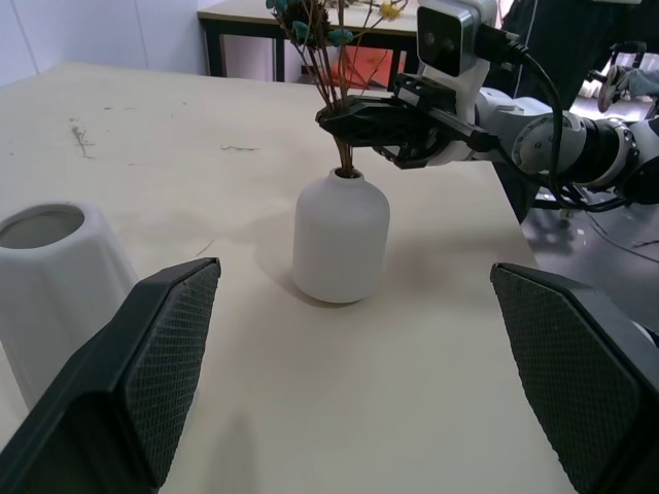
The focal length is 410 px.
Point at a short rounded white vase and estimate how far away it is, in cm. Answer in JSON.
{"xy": [342, 213], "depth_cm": 27.5}
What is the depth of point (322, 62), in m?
0.219
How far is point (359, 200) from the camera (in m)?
0.275
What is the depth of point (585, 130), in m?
0.336
